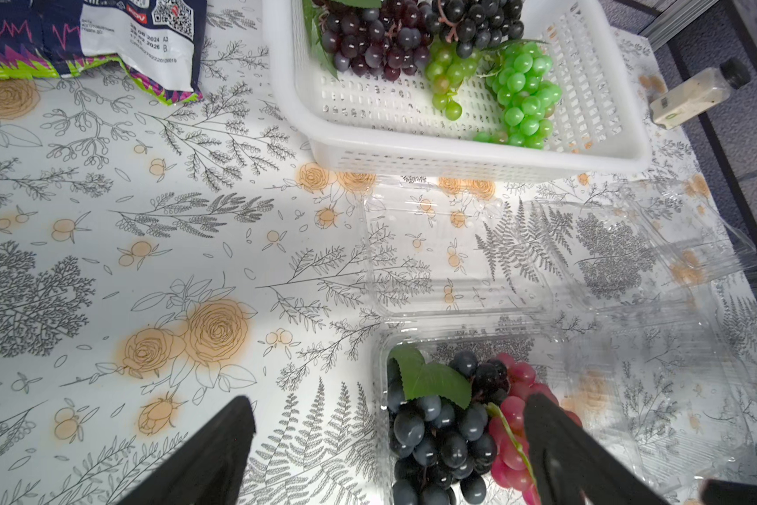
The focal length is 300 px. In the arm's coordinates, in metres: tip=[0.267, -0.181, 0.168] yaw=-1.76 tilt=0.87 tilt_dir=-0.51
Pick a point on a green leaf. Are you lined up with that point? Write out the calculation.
Green leaf: at (429, 378)
Where the gripper would land if lowered vertically: (315, 375)
Gap right in the image ≈ 0.068 m
Gap up in the image ≈ 0.000 m
Image right, in the arm's axes = (cos(yaw), sin(yaw)) = (cos(-1.76), sin(-1.76)) = (-0.188, -0.982)
Image up, in the arm's axes = (-sin(yaw), cos(yaw)) = (0.982, -0.188)
Move = gap right * image right + gap up * image up = 0.068 * (-0.188, -0.982) + 0.000 * (0.982, -0.188) = (-0.013, -0.067) m
Goal = tip + move = (0.267, -0.181) + (-0.013, -0.067) = (0.254, -0.248) m
Length of the move = sqrt((-0.013)^2 + (-0.067)^2) = 0.068 m
Lined up (within 0.02 m)? 0.068 >= 0.02, so no
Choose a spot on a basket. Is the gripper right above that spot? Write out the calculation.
Basket: at (381, 112)
Where the gripper would land if lowered vertically: (315, 375)
Gap right in the image ≈ 0.049 m
Gap up in the image ≈ 0.242 m
Image right, in the arm's axes = (cos(yaw), sin(yaw)) = (cos(-1.76), sin(-1.76)) = (-0.188, -0.982)
Image up, in the arm's axes = (-sin(yaw), cos(yaw)) = (0.982, -0.188)
Move = gap right * image right + gap up * image up = 0.049 * (-0.188, -0.982) + 0.242 * (0.982, -0.188) = (0.228, -0.094) m
Goal = tip + move = (0.267, -0.181) + (0.228, -0.094) = (0.495, -0.275) m
Length of the move = sqrt(0.228^2 + (-0.094)^2) = 0.247 m
Lined up (within 0.02 m)? 0.247 >= 0.02, so no
